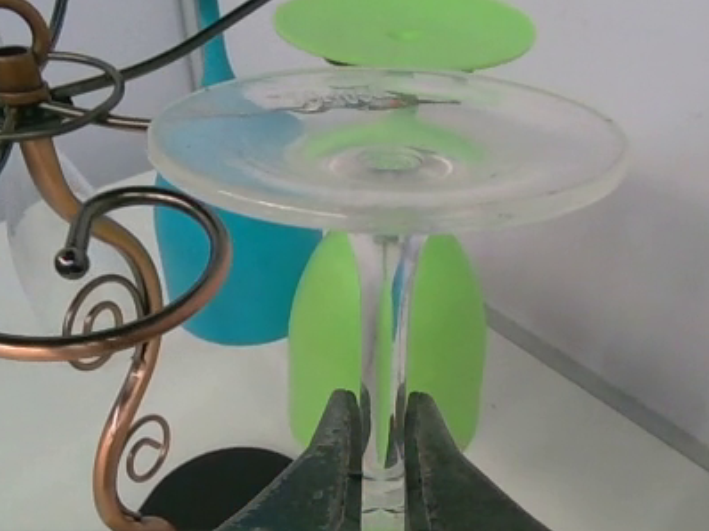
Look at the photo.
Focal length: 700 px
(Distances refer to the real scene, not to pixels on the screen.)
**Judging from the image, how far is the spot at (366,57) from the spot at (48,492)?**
41.0 cm

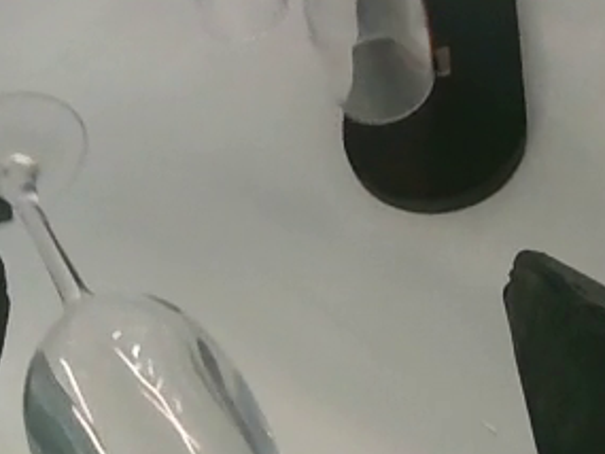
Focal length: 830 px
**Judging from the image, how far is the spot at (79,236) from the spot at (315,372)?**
20.9 cm

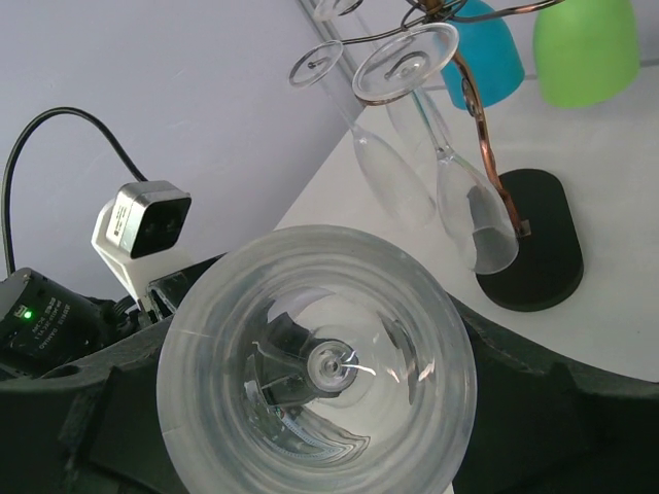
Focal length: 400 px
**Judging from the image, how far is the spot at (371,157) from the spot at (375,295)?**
31.5 cm

